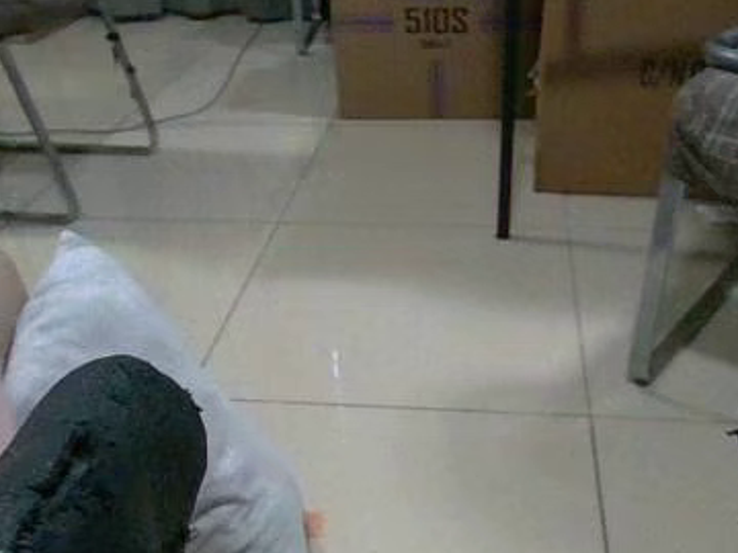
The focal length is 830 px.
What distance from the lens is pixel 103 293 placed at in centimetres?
69.6

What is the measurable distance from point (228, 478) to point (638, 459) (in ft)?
1.68

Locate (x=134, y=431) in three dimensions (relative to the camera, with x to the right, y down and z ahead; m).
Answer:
(-0.023, 0.015, 0.081)

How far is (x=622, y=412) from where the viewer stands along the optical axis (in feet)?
3.42

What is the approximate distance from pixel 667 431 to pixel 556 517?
0.675 feet

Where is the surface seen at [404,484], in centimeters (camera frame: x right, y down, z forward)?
(4.2, 24.4, 96.1)

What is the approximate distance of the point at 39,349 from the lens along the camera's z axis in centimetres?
63.1

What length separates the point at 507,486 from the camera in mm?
946

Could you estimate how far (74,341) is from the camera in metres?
0.64

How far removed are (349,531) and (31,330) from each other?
0.42 meters

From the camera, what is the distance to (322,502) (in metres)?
0.94

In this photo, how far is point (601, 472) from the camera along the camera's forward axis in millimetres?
954

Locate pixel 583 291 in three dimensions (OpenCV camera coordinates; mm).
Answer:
(335, 25, 1293)

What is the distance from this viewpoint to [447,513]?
0.92m

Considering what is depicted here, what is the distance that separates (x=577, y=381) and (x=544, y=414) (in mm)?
84

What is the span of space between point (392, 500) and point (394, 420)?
0.454 feet

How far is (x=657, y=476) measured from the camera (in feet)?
3.09
